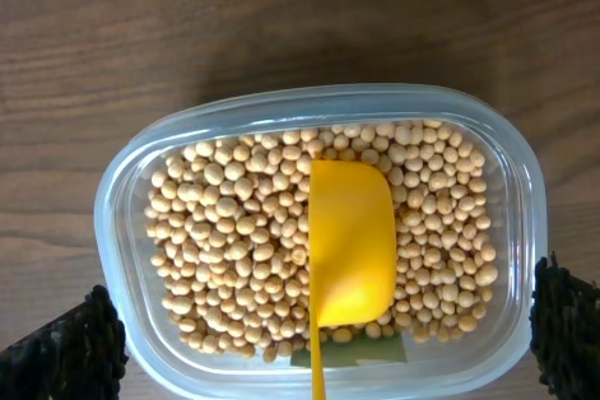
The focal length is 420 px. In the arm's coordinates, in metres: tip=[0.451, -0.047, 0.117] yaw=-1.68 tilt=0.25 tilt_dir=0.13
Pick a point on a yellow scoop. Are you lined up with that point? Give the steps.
Yellow scoop: pixel (350, 241)
Going straight down, the gripper lands at: (321, 238)
Error right in the image ≈ 0.011 m
Error up in the image ≈ -0.001 m
Image right, in the arm's axes = (cos(yaw), sin(yaw)) = (cos(-1.68), sin(-1.68)) = (-0.109, -0.994)
Image up, in the arm's axes = (-sin(yaw), cos(yaw)) = (0.994, -0.109)
Move = error right · image right + error up · image up = 0.011 · (-0.109, -0.994) + (-0.001) · (0.994, -0.109) = (-0.002, -0.011) m
Goal = tip + move = (0.451, -0.047) + (-0.002, -0.011) = (0.449, -0.058) m
Distance to move = √((-0.002)² + (-0.011)²) = 0.011 m
Lined up (within 0.02 m)? 0.011 < 0.02, so yes
